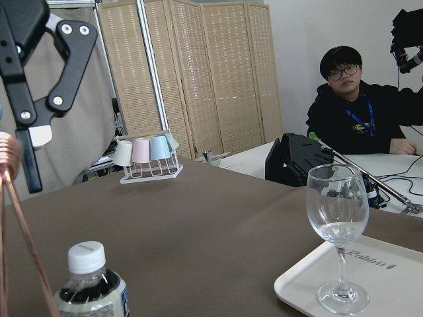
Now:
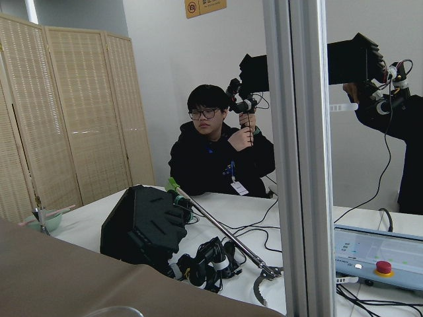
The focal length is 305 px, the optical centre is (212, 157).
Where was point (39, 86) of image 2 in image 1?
[196, 56]
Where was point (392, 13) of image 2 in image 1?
out of view
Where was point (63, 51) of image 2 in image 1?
[213, 24]
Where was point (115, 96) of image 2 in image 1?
[253, 62]
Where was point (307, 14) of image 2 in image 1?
out of view
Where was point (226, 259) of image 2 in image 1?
[374, 191]
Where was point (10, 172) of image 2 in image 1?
[177, 126]
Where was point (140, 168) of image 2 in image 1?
[272, 130]
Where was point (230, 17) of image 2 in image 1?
out of view
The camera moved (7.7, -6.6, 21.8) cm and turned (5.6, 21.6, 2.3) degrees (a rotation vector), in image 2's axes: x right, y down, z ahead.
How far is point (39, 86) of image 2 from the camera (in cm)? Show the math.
In image 1: (196, 56)
Lens distortion: small
Corrected for the turn = (196, 56) rotated by (-5.6, -21.6, -2.3) degrees = (71, 83)
Disparity in x = 71 − 39 = 32 px
Pixels from centre = 71 − 212 = -141 px
Depth = (focal length × move right − pixels from centre × move ahead) ÷ disparity = (305 × 7.7 − (-141) × 21.8) ÷ 32 = (2348.5 − (-3073.8)) ÷ 32 = 5422.3 ÷ 32 = 169.4 cm
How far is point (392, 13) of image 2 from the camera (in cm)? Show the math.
In image 1: out of view, so can't triangulate
Depth by eye ≈ 182.1 cm
